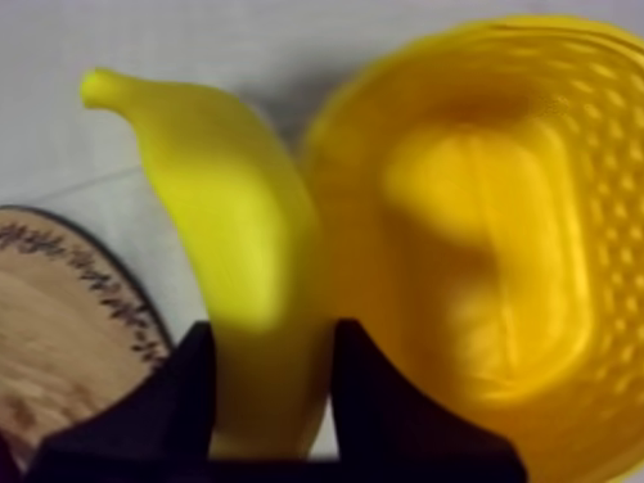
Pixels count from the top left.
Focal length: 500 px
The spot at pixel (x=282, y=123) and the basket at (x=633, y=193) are 21.1 cm apart.
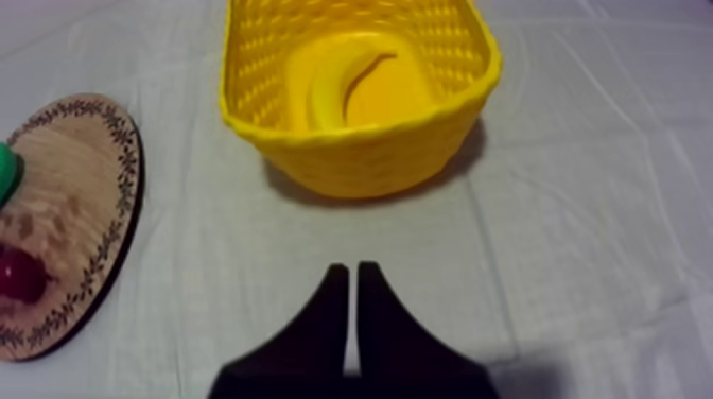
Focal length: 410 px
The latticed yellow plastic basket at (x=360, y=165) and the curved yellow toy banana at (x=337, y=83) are 14.5 cm apart.
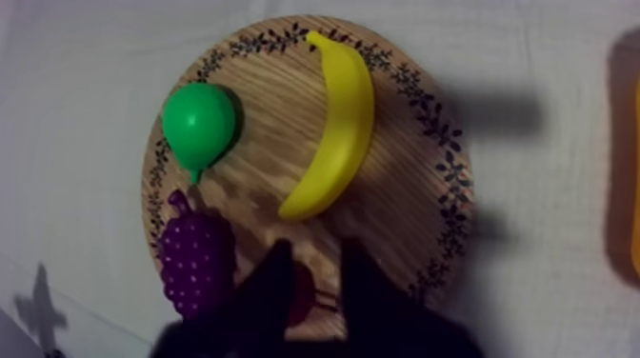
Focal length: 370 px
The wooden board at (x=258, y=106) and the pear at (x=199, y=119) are 5.9 cm apart.
